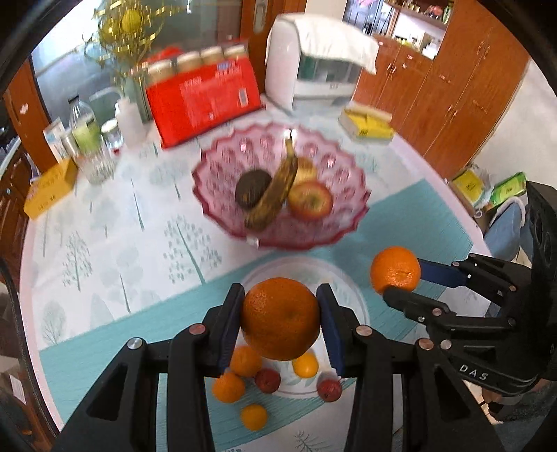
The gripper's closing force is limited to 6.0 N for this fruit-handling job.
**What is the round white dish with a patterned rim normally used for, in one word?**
Eating

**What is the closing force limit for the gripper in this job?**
The gripper's closing force is limited to 6.0 N.

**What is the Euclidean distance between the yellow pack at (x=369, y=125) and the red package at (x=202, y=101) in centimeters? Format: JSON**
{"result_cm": 41.6}

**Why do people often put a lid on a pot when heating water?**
A lid keeps heat in, so the water boils sooner.

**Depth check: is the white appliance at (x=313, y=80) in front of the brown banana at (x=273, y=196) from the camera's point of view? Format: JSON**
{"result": false}

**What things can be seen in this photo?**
A table with a patterned cloth holds a pink bowl of fruit, a plate, loose round fruits, a red package, jars and bottles, with a black gripper in front.

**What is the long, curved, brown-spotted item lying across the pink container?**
An overripe banana

